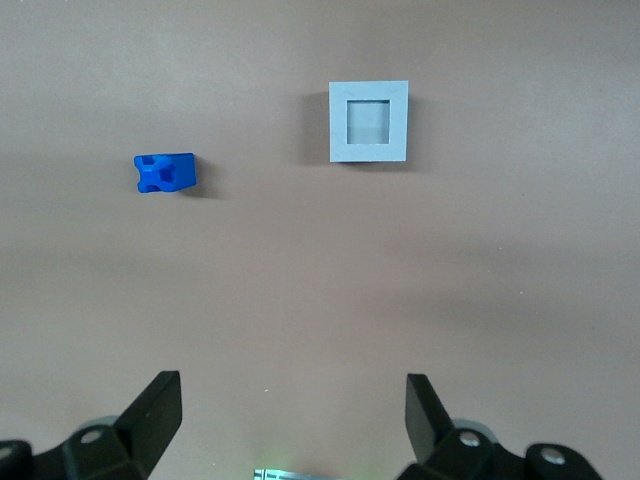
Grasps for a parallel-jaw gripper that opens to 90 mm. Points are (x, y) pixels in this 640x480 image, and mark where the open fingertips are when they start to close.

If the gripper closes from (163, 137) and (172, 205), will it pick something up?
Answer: Yes

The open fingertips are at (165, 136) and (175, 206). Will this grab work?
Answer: Yes

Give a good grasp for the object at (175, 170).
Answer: [[144, 197], [180, 146]]

